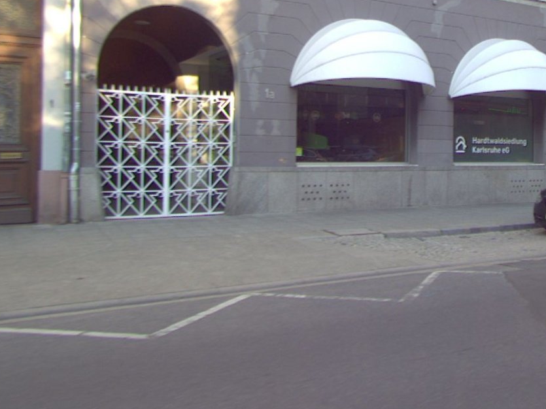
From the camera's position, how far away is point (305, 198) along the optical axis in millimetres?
12826

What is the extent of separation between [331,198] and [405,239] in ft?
10.3

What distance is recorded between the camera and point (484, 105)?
18.7 metres

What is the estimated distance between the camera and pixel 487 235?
35.4 ft

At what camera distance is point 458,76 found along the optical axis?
14.0m

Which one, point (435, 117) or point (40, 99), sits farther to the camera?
point (435, 117)

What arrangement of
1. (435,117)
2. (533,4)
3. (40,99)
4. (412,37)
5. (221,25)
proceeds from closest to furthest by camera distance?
(40,99), (221,25), (412,37), (435,117), (533,4)

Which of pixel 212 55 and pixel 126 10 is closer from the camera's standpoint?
pixel 126 10

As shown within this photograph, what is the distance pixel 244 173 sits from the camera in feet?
40.3

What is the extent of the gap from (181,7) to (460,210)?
6.60 m

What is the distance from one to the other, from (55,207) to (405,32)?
23.1 ft

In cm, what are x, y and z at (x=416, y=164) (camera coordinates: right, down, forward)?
(314, -81, 1383)

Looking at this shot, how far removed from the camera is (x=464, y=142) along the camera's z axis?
14540 millimetres

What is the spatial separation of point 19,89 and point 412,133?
25.3 feet

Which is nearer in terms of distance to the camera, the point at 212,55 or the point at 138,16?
the point at 138,16

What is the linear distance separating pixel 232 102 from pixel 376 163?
10.7ft

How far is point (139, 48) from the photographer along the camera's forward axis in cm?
1562

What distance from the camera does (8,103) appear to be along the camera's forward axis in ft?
36.2

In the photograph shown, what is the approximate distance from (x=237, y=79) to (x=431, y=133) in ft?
15.0

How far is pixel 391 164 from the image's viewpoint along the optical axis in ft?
44.7

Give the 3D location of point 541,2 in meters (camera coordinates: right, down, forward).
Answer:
(6.71, -4.84, 15.09)

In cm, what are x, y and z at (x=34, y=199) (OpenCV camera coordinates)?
(-376, -11, 1127)

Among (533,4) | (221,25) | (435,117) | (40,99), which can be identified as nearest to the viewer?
(40,99)
